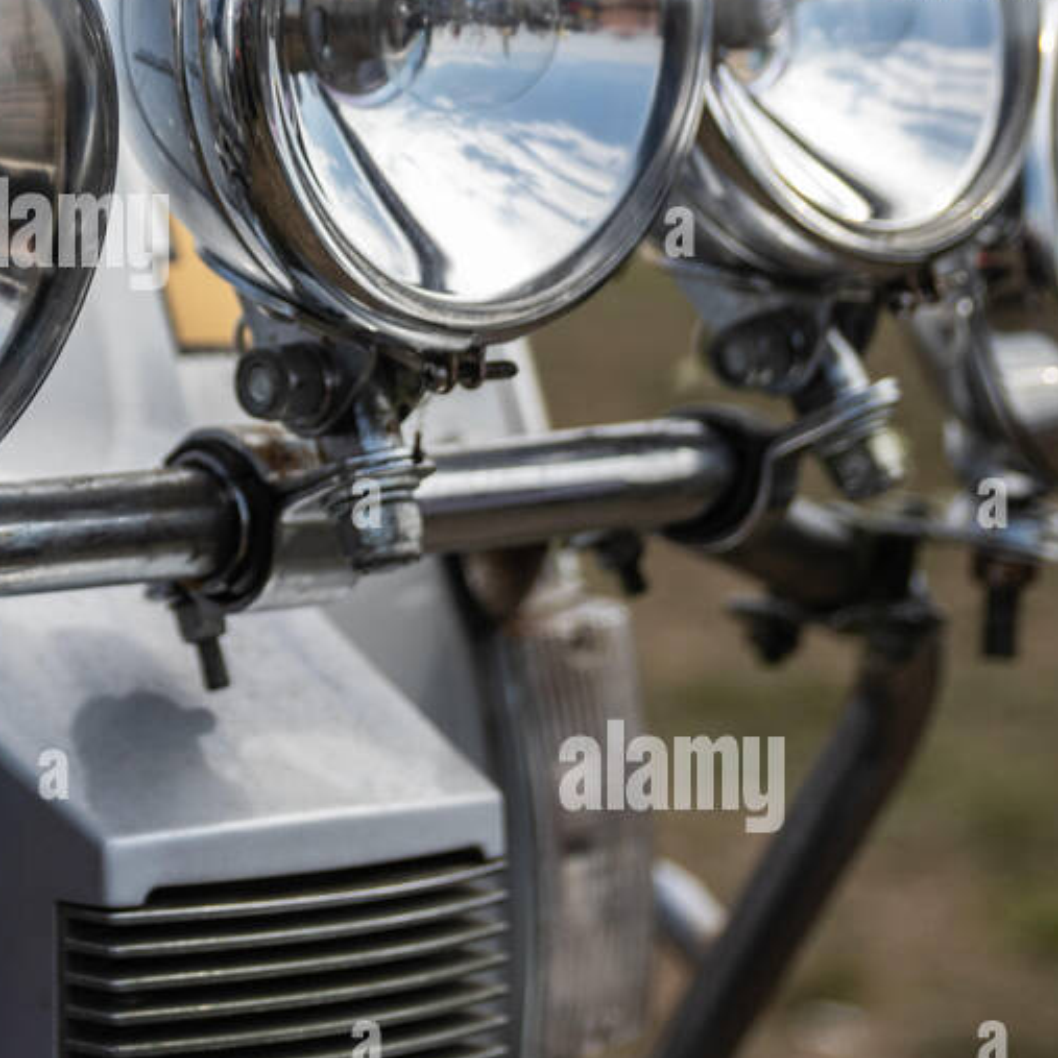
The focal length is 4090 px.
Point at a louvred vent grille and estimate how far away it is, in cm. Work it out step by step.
Location: (282, 998)
Edge pixels: (65, 1038), (506, 956)
Apparent span = sqrt((506 - 65)**2 + (1038 - 956)**2) = 449 px
True span ~ 9.8 cm
Distance = focal length * true span / apparent span = 4090 * 9.8 / 449 = 89.3 cm
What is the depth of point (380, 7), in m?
0.87
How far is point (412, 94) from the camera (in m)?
0.88
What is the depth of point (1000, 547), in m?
1.08
